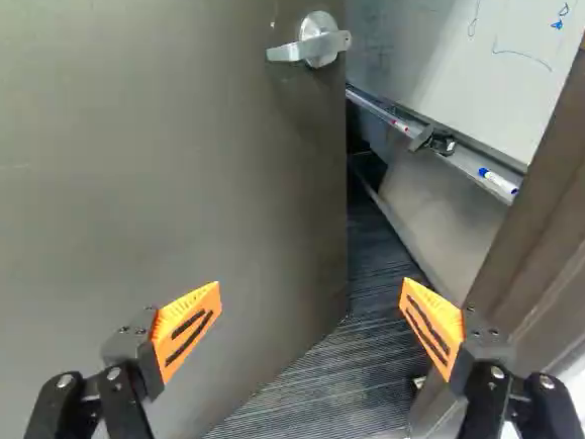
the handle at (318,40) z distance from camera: 0.400 m
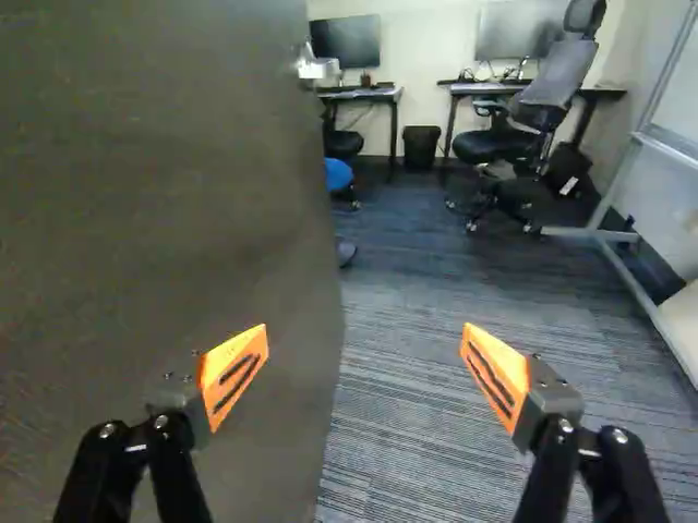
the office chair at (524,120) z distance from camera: 1.623 m
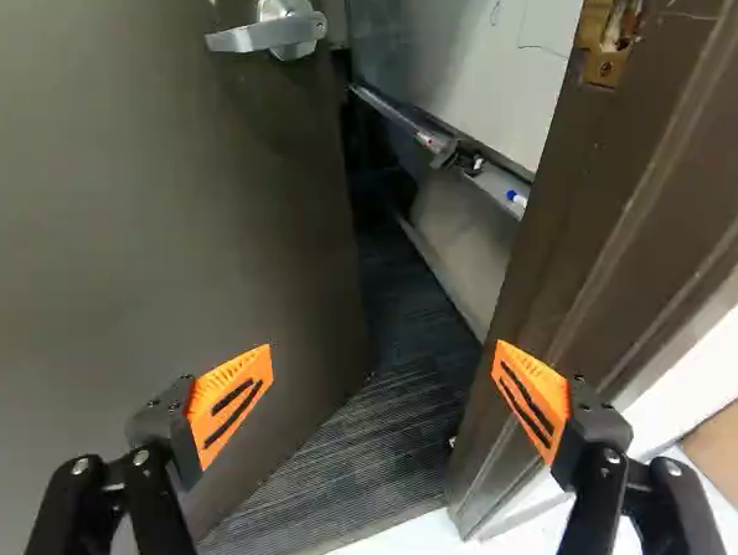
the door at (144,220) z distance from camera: 0.394 m
